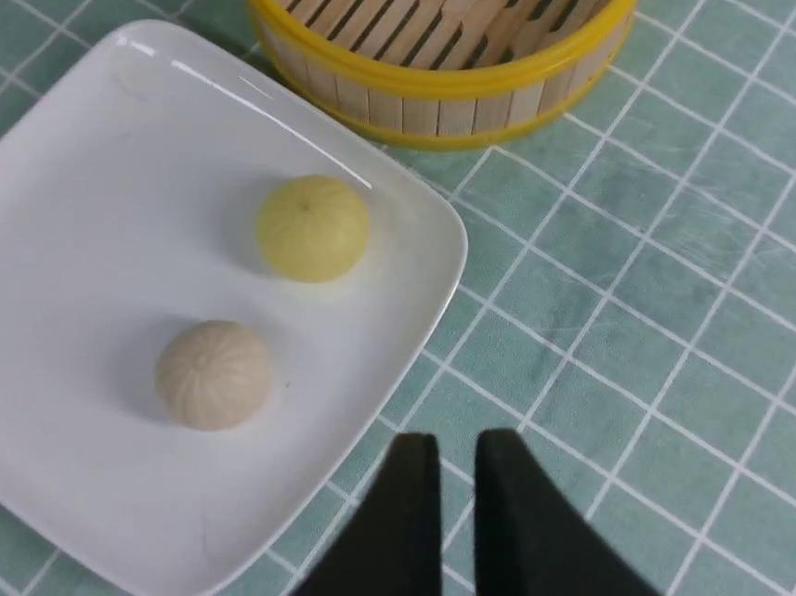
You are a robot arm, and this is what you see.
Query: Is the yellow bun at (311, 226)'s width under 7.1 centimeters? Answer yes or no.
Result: yes
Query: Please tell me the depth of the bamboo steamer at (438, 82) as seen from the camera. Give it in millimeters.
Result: 408 millimeters
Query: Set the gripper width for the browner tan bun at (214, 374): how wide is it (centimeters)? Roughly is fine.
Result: 5 centimeters
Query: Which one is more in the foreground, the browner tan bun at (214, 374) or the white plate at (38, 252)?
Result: the browner tan bun
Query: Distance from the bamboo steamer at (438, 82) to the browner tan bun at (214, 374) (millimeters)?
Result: 174 millimeters
